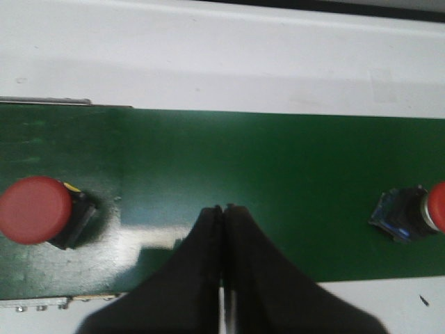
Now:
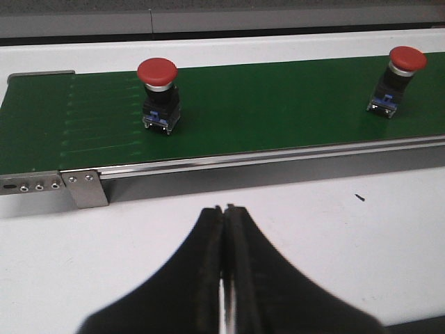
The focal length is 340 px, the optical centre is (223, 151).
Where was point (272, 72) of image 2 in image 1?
[370, 131]
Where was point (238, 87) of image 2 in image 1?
[319, 157]
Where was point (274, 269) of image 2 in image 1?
on the gripper
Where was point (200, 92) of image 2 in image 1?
[267, 161]
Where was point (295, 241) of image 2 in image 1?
out of view
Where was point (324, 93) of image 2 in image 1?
[433, 183]
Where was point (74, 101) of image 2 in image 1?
[90, 163]
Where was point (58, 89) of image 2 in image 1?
[64, 134]
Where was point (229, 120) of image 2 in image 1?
[302, 222]
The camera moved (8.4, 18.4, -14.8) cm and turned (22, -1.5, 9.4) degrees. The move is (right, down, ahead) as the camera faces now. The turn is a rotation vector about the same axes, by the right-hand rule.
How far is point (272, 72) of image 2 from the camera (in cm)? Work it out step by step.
Same point in image 1: (370, 131)
Lens distortion: small
With the camera's turn undone = (370, 131) rotated by (-22, 1.5, -9.4) degrees = (392, 239)
Shift in y = 239 − 72 = 167 px
Pixels from centre = 239 − 151 = 88 px
Depth = (focal length × move down − pixels from centre × move ahead) ÷ shift = (340 × 18.4 − 88 × (-14.8)) ÷ 167 = (6256 − (-1302.4)) ÷ 167 = 7558.4 ÷ 167 = 45.3 cm
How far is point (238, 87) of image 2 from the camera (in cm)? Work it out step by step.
Same point in image 1: (319, 157)
Lens distortion: small
With the camera's turn undone = (319, 157) rotated by (-22, 1.5, -9.4) degrees = (348, 277)
Shift in y = 277 − 87 = 190 px
Pixels from centre = 277 − 151 = 126 px
Depth = (focal length × move down − pixels from centre × move ahead) ÷ shift = (340 × 18.4 − 126 × (-14.8)) ÷ 190 = (6256 − (-1864.8)) ÷ 190 = 8120.8 ÷ 190 = 42.7 cm
